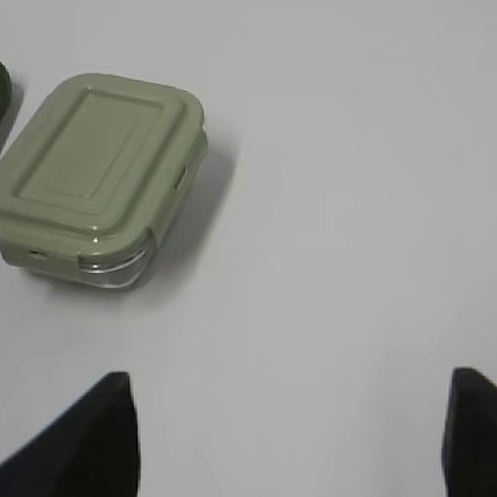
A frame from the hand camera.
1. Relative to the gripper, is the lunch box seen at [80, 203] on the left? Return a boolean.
True
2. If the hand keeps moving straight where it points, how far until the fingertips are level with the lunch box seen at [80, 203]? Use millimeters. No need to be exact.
236 millimeters.
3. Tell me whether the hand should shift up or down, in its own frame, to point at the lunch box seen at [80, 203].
Down.
